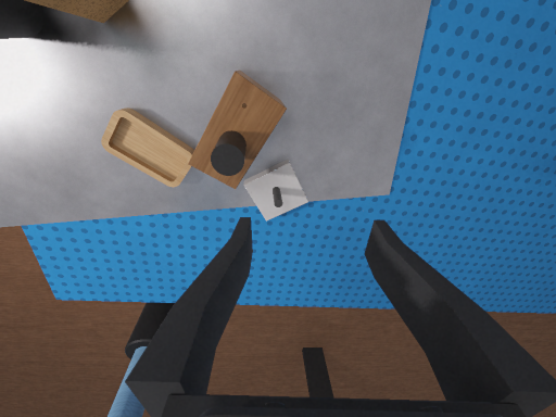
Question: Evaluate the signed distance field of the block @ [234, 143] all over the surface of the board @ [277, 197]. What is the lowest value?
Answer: 21 mm.

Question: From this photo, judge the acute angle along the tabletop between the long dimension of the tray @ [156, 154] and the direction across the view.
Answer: 39 degrees.

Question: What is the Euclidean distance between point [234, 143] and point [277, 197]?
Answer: 115 mm.

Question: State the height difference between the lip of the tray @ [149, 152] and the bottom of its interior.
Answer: 9 mm.

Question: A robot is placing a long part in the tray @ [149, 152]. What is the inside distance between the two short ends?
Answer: 80 mm.

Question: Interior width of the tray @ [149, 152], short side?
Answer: 41 mm.

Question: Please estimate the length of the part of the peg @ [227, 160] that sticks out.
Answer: 45 mm.

